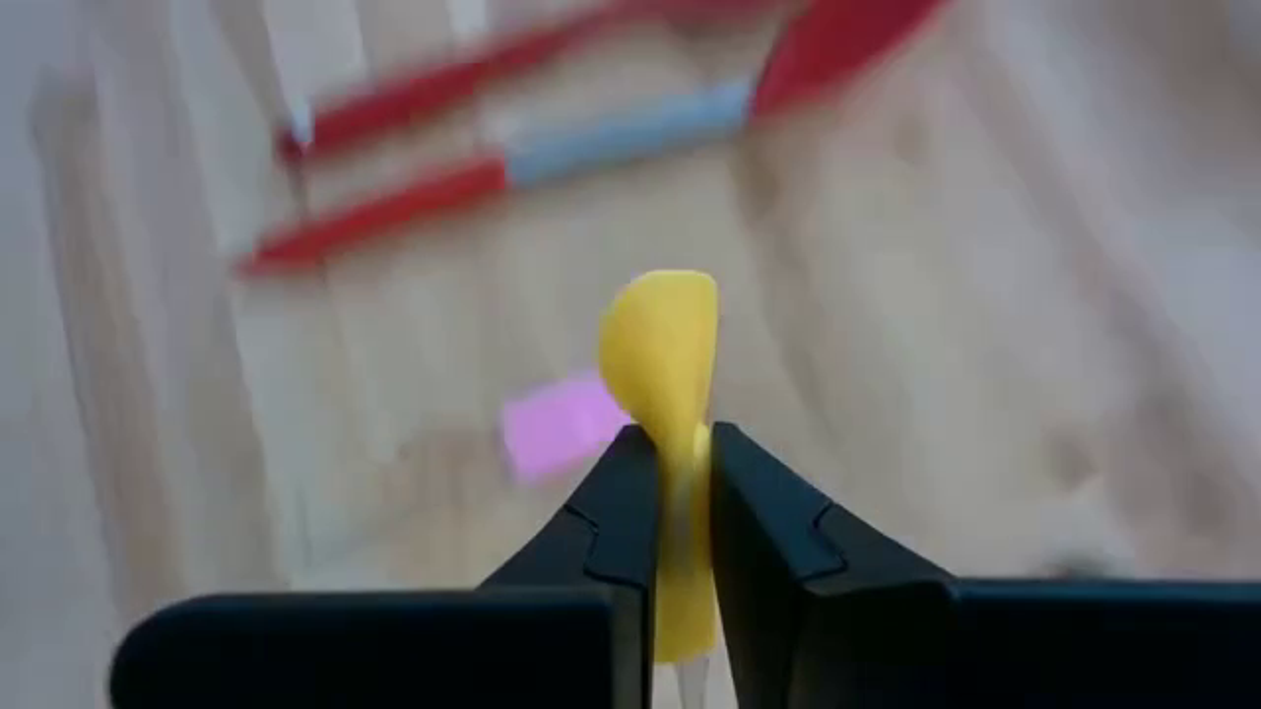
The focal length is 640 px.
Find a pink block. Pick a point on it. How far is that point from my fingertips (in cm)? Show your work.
Where the fingertips would meet: at (689, 460), depth ≈ 10.9 cm
Pink block: at (566, 420), depth ≈ 25.5 cm
Ahead = object depth − fingertip depth = 25.5 − 10.9 = 14.6 cm
Right of the fingertips ≈ -3.5 cm
Down from the fingertips ≈ 0.9 cm
Total distance = √(ahead² + right² + down²) = √(14.6² + (-3.5)² + 0.9²) = 15.0 cm
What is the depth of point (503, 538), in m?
0.252
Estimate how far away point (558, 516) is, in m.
0.073
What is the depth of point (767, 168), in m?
0.274
